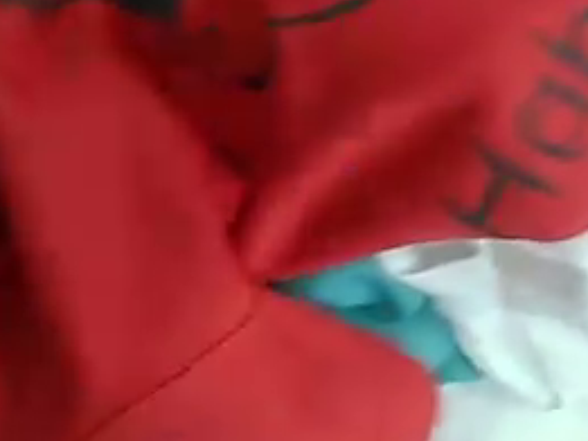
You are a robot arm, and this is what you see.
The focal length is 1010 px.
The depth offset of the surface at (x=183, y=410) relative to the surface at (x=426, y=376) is -3.5 cm.
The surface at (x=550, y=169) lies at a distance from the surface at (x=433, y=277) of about 5.6 cm.
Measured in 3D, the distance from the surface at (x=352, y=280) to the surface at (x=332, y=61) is 5.8 cm.
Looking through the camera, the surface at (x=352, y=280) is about 23.8 cm away.
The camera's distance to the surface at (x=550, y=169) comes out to 18.8 cm.
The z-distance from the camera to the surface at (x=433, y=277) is 23.7 cm.
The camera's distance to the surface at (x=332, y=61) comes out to 20.3 cm.
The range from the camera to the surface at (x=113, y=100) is 20.2 cm.
